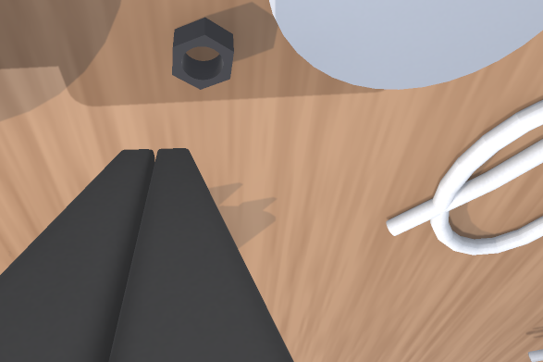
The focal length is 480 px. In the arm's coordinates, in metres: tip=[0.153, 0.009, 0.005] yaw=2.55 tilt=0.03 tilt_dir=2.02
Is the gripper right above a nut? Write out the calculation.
Nut: pixel (199, 68)
Going straight down, the gripper lands at: (165, 69)
Error right in the image ≈ 0.008 m
Error up in the image ≈ 0.002 m
Image right, in the arm's axes = (cos(yaw), sin(yaw)) = (cos(2.55), sin(2.55)) = (-0.830, 0.558)
Image up, in the arm's axes = (-sin(yaw), cos(yaw)) = (-0.558, -0.830)
Move = error right * image right + error up * image up = 0.008 * (-0.830, 0.558) + 0.002 * (-0.558, -0.830) = (-0.008, 0.003) m
New position = tip + move = (0.153, 0.009) + (-0.008, 0.003) = (0.145, 0.012) m
Length of the move = sqrt((-0.008)^2 + 0.003^2) = 0.009 m
Lined up (within 0.02 m)? 0.009 < 0.02, so yes
